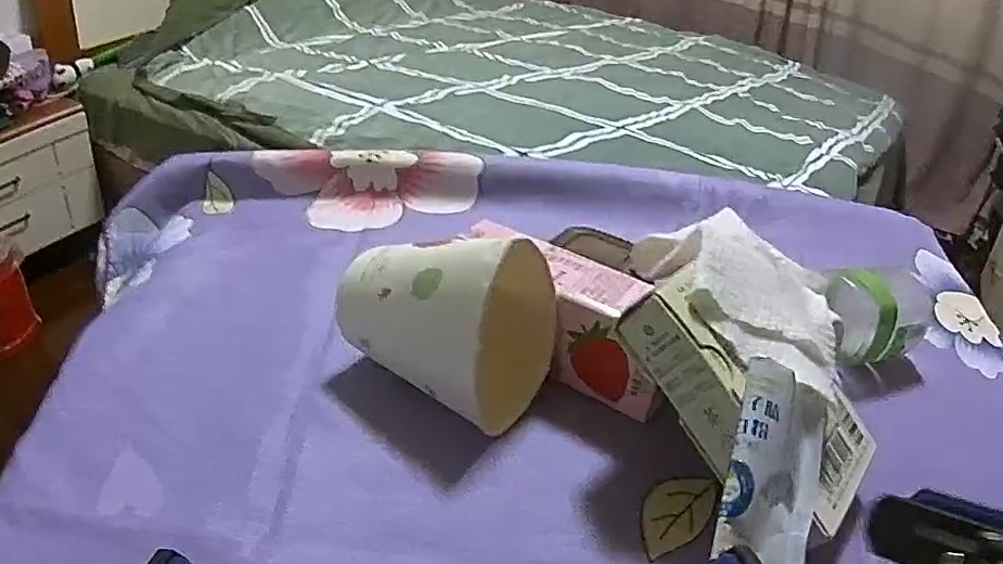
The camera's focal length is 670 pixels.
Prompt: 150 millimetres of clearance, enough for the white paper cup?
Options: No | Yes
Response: Yes

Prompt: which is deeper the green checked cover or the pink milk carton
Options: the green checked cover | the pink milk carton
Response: the green checked cover

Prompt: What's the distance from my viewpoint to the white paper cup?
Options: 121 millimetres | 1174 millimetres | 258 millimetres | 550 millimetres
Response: 258 millimetres

